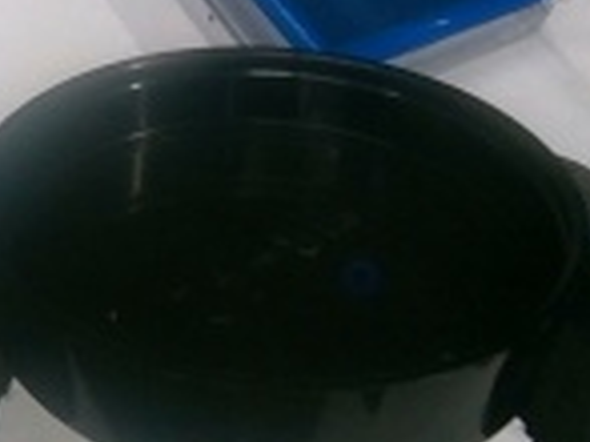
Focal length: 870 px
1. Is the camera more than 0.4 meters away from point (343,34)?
No
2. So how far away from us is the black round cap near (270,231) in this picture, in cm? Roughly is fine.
Around 11 centimeters.
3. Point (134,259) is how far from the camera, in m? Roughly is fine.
0.11 meters from the camera.
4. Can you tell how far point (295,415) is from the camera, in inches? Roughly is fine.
About 3 inches from the camera.
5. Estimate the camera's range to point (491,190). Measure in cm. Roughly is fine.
Maybe 11 centimeters.
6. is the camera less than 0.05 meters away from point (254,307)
No
